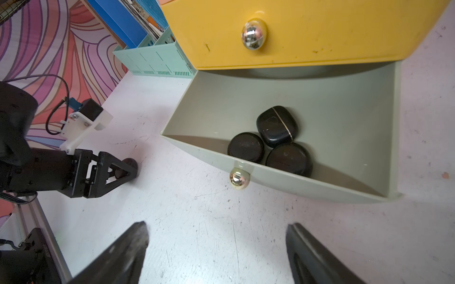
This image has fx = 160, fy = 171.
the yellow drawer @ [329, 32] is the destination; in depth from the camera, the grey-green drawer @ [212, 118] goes closer
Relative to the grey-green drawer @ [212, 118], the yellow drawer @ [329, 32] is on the right in the image.
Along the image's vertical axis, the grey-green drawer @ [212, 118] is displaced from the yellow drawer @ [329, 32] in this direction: down.
